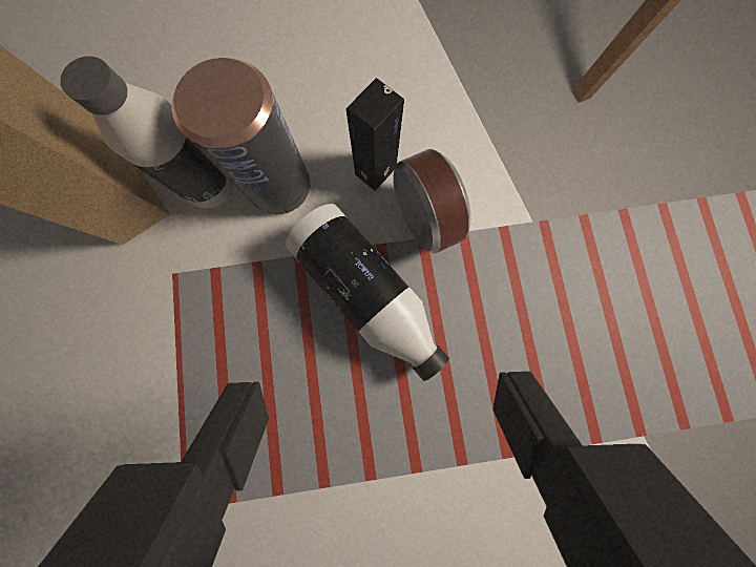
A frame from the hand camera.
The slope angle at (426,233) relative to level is 90 degrees.
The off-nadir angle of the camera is 9 degrees.
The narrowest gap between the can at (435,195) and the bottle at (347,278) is 1.4 inches.
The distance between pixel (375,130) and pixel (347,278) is 4.4 inches.
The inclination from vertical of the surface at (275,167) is 0 degrees.
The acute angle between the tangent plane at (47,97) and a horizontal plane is 90 degrees.
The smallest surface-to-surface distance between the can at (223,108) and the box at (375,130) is 1.8 inches.
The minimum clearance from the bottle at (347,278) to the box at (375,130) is 1.8 inches.
